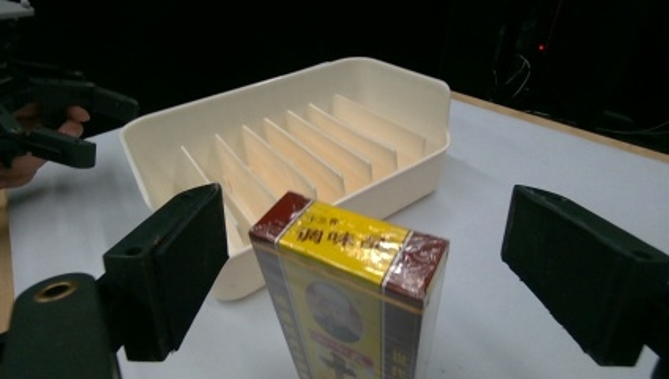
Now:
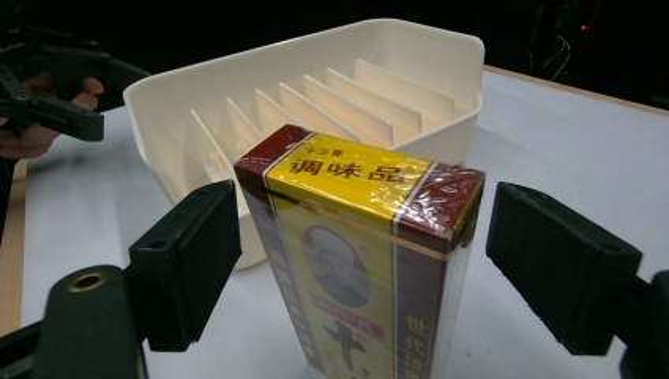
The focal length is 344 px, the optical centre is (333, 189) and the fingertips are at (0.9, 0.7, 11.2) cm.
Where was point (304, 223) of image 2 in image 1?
[308, 279]
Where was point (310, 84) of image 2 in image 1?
[293, 120]
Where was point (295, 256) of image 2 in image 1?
[298, 302]
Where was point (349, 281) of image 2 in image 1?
[344, 323]
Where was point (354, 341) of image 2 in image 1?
[346, 369]
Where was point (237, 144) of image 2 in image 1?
[224, 176]
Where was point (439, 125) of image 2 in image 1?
[413, 161]
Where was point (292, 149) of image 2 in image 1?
[296, 217]
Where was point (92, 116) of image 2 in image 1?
[84, 144]
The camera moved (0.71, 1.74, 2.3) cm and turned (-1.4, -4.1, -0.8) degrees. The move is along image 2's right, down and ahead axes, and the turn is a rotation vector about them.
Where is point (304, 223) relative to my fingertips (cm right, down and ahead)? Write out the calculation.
Match in image 1: (308, 279)
Lens distortion: small
Without the rotation = (308, 279) rotated by (1.4, 4.1, 0.8) degrees = (332, 270)
Shift in y = 270 - 223 = 47 px
Pixels from centre = 270 - 189 = 81 px
Depth = (focal length * move down - pixels from centre * move ahead) / shift = (344 * 1.74 - 81 * 2.3) / 47 = (598.56 - 186.3) / 47 = 412.26 / 47 = 8.8 cm
Right of the camera = (x - centre x) * depth / focal length = (304 - 333) * 8.8 / 344 = -0.7 cm
Down from the camera = (y - centre y) * depth / focal length = (223 - 189) * 8.8 / 344 = 0.9 cm
Offset = (right, down, depth) - fingertips = (-0.7, 0.9, 8.8) - (0.9, 0.7, 11.2) = (-1.6, 0.2, -2.4) cm
Is that point where the fingertips would close? yes
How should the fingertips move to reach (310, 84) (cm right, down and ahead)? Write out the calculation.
Match in image 1: (293, 120)
Lens distortion: small
Without the rotation = (293, 120) rotated by (1.4, 4.1, 0.8) degrees = (319, 111)
Shift in y = 111 - 84 = 27 px
Pixels from centre = 111 - 189 = -78 px
Depth = (focal length * move down - pixels from centre * move ahead) / shift = (344 * 1.74 - (-78) * 2.3) / 27 = (598.56 - (-179.4)) / 27 = 777.96 / 27 = 28.8 cm
Right of the camera = (x - centre x) * depth / focal length = (310 - 333) * 28.8 / 344 = -1.9 cm
Down from the camera = (y - centre y) * depth / focal length = (84 - 189) * 28.8 / 344 = -8.8 cm
Offset = (right, down, depth) - fingertips = (-1.9, -8.8, 28.8) - (0.9, 0.7, 11.2) = (-2.8, -9.5, 17.6) cm
Is that point where the fingertips would close? no
